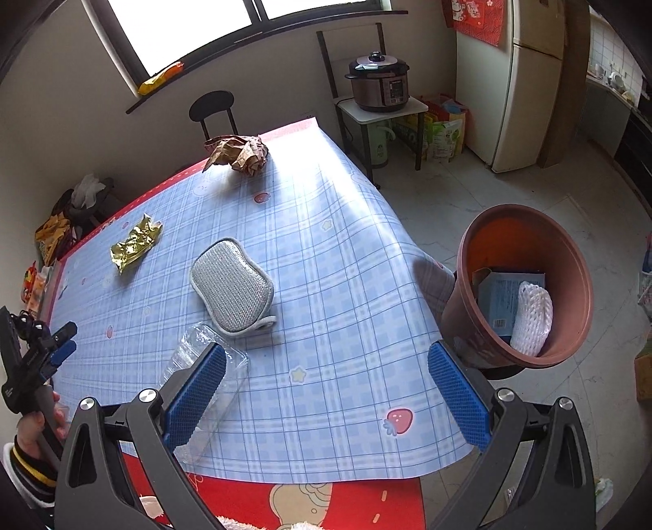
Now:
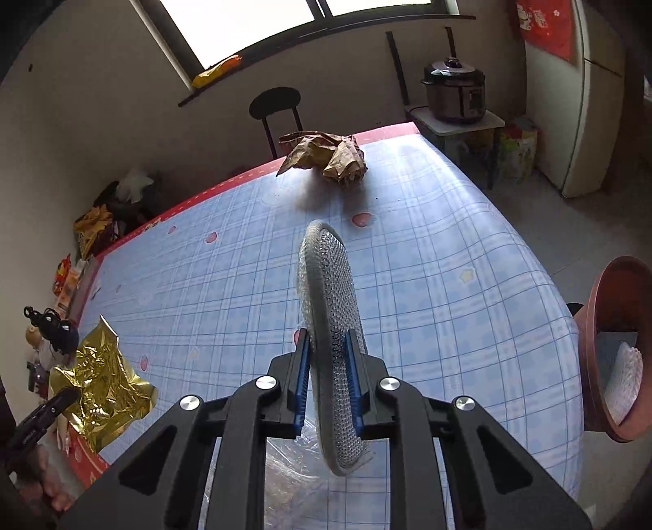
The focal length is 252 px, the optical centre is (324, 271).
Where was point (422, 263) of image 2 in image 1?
[298, 222]
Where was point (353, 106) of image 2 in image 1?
[284, 102]
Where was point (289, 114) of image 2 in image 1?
[224, 115]
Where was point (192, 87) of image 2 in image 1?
[138, 94]
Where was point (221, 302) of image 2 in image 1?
[165, 270]
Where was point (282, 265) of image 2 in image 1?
[205, 236]
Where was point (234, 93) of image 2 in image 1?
[176, 98]
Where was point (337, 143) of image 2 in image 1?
[245, 142]
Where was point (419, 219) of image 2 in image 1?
[301, 192]
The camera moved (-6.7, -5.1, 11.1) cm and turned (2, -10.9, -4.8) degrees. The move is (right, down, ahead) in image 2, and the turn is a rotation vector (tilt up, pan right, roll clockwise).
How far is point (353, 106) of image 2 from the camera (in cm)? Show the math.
Match in image 1: (284, 102)
Lens distortion: too large to triangulate
Depth by eye ≈ 108.5 cm
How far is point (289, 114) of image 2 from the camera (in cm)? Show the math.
Match in image 1: (224, 115)
Lens distortion: too large to triangulate
Depth by eye ≈ 107.5 cm
